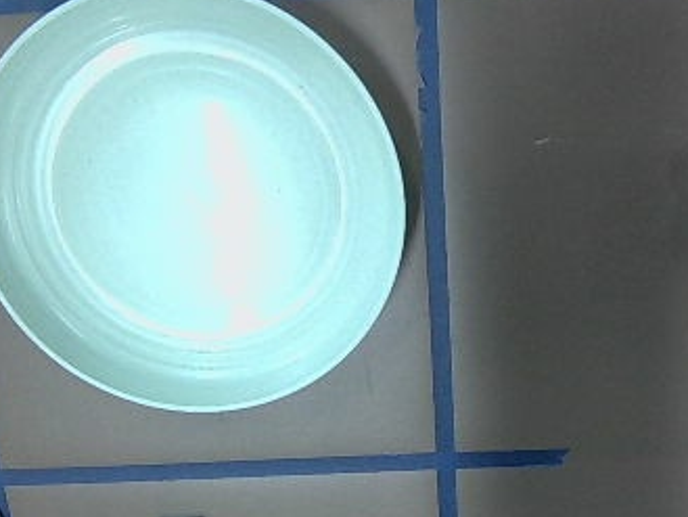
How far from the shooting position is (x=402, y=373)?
486mm

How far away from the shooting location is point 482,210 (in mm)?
456

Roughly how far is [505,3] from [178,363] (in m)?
0.228

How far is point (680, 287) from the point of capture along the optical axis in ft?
1.505

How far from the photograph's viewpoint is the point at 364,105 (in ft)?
1.412

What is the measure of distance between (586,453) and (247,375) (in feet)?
0.577

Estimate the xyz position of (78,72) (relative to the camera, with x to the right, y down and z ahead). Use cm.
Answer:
(-11.6, -8.2, 44.6)

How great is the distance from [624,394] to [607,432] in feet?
0.073

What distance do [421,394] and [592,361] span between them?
8.7 cm

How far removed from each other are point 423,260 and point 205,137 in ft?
0.378

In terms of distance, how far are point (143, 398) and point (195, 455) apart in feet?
0.178

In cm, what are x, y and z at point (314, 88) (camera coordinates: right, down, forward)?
(-1.2, -7.4, 43.7)

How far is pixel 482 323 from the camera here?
47.4 centimetres

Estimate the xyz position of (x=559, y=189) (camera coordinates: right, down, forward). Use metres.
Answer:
(0.100, -0.032, 0.450)

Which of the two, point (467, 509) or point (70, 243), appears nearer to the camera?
point (70, 243)

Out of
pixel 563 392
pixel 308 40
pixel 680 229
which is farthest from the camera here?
pixel 563 392

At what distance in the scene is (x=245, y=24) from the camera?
0.428 m

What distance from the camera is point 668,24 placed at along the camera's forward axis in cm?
42.3

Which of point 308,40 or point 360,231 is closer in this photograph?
point 308,40

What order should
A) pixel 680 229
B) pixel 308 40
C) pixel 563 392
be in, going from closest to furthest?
pixel 308 40 → pixel 680 229 → pixel 563 392

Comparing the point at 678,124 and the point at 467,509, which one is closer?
the point at 678,124

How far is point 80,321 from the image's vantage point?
1.569 feet

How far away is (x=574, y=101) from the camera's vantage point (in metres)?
0.437
